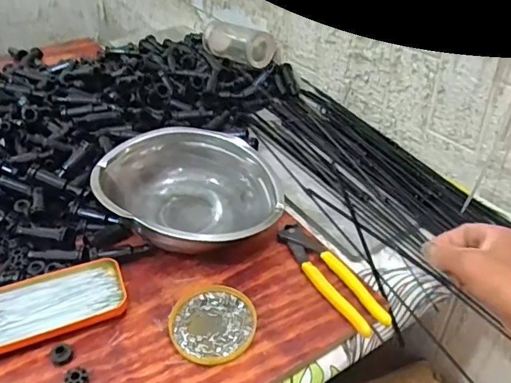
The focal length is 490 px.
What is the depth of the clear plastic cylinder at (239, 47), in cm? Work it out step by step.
Edges: (203, 32), (275, 54)
Real size parallel to the image plane ~ 13.8 cm
Size in pixels = sqrt((275 - 203)**2 + (54 - 32)**2) = 75 px
Depth = focal length * real size / size in pixels = 490 * 13.8 / 75 = 90.2 cm
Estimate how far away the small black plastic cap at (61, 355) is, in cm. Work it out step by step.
Edges: (48, 355), (73, 355)
Real size parallel to the image plane ~ 2.3 cm
Size in pixels = 73 - 48 = 25 px
Depth = focal length * real size / size in pixels = 490 * 2.3 / 25 = 45.1 cm
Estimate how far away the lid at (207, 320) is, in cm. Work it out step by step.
Edges: (168, 324), (257, 324)
Real size parallel to the image plane ~ 8.8 cm
Size in pixels = 257 - 168 = 89 px
Depth = focal length * real size / size in pixels = 490 * 8.8 / 89 = 48.4 cm
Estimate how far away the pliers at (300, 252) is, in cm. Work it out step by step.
Edges: (286, 224), (384, 326)
Real size parallel to the image plane ~ 15.3 cm
Size in pixels = sqrt((384 - 286)**2 + (326 - 224)**2) = 141 px
Depth = focal length * real size / size in pixels = 490 * 15.3 / 141 = 53.2 cm
